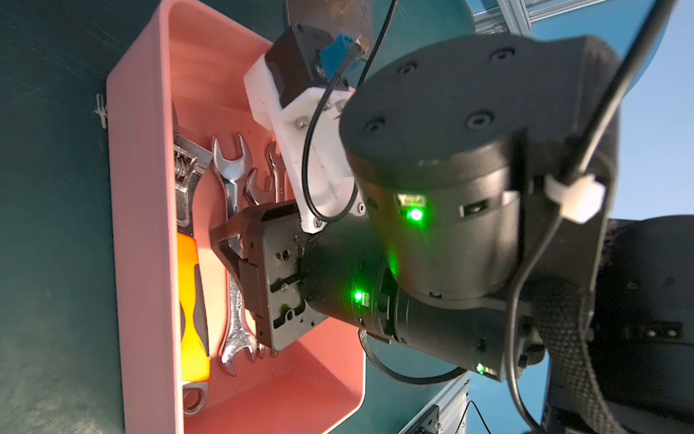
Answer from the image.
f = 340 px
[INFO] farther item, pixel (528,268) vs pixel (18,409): Pixel (18,409).
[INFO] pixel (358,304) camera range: 16 cm.
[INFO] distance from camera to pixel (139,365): 18 cm.
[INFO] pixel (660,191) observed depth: 57 cm.
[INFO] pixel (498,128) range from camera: 8 cm.
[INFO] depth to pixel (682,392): 10 cm.
